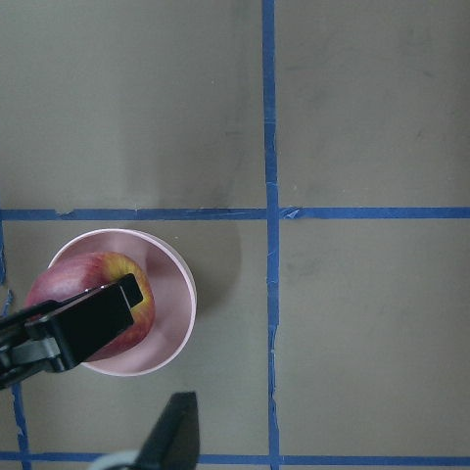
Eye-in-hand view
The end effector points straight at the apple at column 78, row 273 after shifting one hundred sixty-one millimetres to the left and eighteen millimetres up.
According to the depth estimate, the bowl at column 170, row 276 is three hundred ninety-three millimetres from the camera.
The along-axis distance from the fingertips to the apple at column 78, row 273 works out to one hundred forty-three millimetres.
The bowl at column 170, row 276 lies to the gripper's left.
